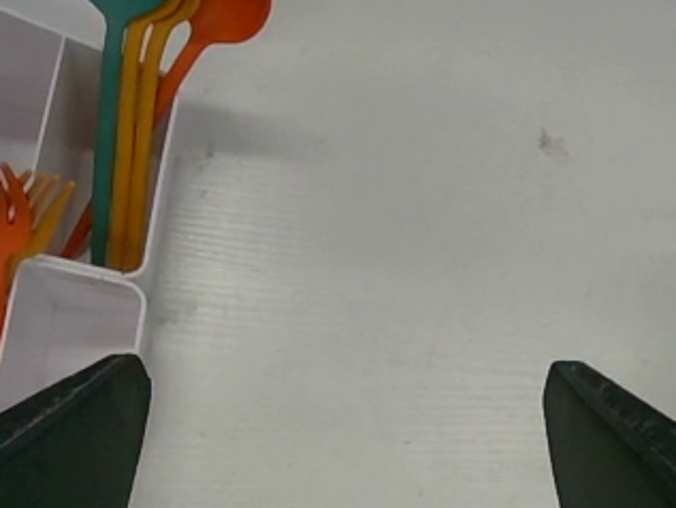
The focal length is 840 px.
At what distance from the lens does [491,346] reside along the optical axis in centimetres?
44.2

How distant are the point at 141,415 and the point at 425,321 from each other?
0.299m

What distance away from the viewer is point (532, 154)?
473mm

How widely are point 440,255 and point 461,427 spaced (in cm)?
9.2

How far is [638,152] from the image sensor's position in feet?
1.591

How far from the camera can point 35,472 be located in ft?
0.342

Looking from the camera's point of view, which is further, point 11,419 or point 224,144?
point 224,144

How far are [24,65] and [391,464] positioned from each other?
25.4 centimetres

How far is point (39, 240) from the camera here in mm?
318

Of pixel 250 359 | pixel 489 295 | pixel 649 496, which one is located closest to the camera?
pixel 649 496

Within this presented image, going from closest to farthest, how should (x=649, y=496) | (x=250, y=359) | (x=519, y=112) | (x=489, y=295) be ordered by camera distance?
(x=649, y=496) < (x=250, y=359) < (x=489, y=295) < (x=519, y=112)

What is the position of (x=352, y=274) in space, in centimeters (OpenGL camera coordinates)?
(0.8, -1.1, -43.9)

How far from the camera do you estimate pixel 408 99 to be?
46.8 cm

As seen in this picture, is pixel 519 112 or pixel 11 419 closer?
pixel 11 419

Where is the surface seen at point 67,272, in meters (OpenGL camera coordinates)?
(-0.106, -0.007, -0.333)

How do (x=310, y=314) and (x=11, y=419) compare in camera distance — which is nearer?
(x=11, y=419)

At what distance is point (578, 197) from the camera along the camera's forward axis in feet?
1.547

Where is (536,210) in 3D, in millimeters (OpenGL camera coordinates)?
(112, 24, -465)

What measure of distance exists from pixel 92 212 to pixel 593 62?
30.1 centimetres

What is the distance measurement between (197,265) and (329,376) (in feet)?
0.287

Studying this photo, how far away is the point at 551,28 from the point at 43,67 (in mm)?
289

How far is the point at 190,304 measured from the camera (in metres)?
0.421

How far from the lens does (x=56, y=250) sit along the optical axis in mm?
401
